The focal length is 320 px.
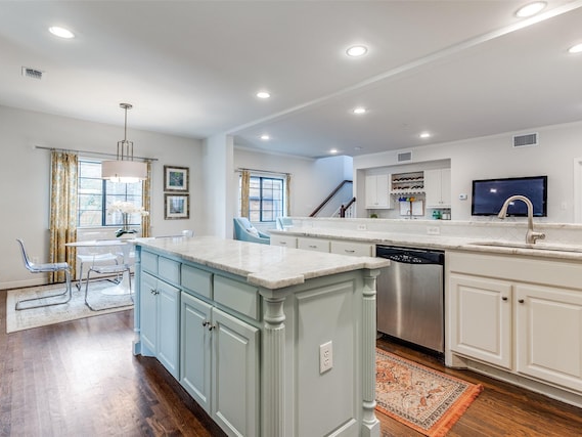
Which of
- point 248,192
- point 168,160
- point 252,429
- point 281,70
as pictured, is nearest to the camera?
point 252,429

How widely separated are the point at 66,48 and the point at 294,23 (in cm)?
210

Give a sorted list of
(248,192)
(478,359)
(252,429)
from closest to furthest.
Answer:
(252,429) < (478,359) < (248,192)

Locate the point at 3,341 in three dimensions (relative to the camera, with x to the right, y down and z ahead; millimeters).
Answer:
(-2597, 1108, 2900)

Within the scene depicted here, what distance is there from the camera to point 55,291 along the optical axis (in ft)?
15.2

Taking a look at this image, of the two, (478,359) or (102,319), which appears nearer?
(478,359)

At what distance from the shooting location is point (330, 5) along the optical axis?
2.34 meters

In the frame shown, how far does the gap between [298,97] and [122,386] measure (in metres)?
3.63

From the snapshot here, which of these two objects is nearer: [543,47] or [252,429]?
[252,429]

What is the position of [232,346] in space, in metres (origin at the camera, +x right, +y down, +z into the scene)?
(-0.26, 0.58, 1.46)

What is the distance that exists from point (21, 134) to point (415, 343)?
5.91m

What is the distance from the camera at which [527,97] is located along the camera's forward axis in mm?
4187

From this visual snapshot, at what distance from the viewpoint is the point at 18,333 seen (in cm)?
309

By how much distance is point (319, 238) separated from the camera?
137 inches

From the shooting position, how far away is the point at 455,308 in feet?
7.89

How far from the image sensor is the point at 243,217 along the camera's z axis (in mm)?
7313

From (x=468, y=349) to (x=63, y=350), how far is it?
127 inches

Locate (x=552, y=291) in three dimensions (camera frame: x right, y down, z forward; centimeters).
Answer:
(157, 44, 197)

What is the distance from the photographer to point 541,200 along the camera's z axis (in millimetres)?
5770

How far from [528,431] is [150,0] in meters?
3.53

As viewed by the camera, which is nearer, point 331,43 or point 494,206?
point 331,43

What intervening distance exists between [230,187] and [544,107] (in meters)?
5.05

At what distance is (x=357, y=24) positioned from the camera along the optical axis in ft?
8.41
